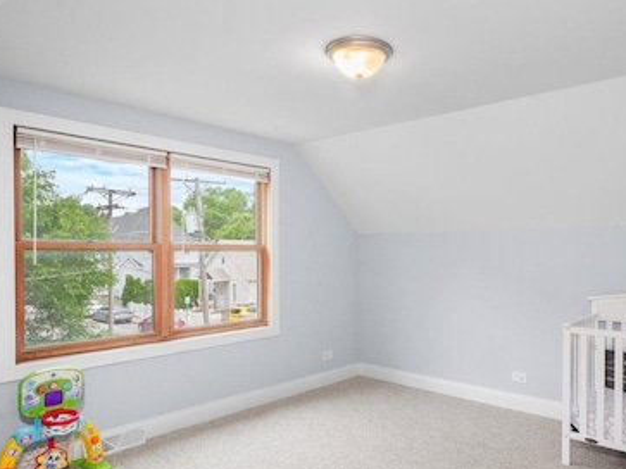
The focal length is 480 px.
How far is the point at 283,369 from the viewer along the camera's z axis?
4.11 meters

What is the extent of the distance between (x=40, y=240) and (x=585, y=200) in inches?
137

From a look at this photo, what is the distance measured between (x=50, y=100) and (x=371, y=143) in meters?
2.12

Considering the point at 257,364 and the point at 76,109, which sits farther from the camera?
the point at 257,364

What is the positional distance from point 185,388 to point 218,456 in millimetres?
680

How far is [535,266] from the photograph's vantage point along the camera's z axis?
11.7 feet

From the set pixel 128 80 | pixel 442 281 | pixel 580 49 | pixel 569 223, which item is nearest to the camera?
pixel 580 49

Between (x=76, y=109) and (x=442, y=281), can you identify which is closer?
(x=76, y=109)

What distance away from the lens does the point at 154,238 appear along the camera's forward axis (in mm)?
3458

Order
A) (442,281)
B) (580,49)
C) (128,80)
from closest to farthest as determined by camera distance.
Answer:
(580,49)
(128,80)
(442,281)

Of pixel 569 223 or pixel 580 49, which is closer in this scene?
pixel 580 49

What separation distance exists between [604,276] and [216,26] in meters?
2.95

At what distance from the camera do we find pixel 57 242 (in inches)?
120

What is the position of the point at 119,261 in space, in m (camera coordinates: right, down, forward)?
(-1.26, 0.19, 3.33)

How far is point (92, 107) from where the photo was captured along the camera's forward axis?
314 cm

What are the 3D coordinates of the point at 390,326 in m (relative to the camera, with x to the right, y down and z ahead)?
(0.76, 0.89, 4.50)

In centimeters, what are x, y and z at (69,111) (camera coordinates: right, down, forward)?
(-142, -72, 305)

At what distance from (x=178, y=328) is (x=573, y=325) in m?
2.67

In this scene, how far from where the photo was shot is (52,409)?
2.78 metres

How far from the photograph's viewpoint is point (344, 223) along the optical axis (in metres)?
4.71

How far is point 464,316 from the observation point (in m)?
3.97

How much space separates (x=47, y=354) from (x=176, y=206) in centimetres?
123

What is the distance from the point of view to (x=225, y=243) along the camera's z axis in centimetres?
385
